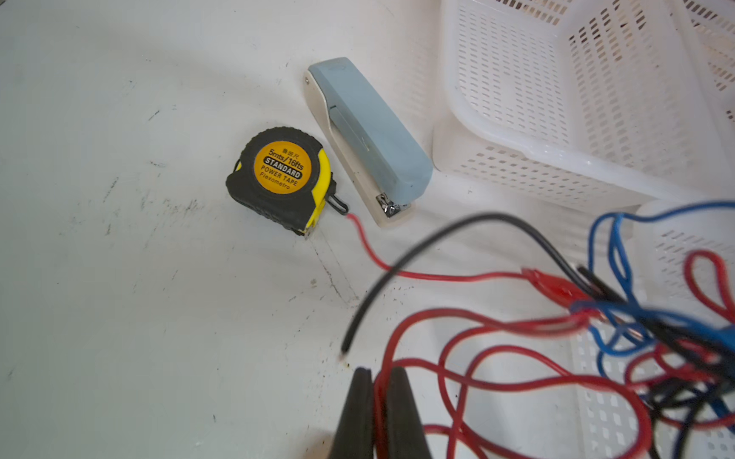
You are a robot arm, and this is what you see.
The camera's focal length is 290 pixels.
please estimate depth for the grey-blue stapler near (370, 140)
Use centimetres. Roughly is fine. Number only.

21

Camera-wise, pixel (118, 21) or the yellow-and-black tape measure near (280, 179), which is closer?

yellow-and-black tape measure near (280, 179)

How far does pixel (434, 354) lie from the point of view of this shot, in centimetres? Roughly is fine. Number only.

23

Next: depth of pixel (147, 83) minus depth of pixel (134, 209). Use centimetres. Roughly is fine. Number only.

3

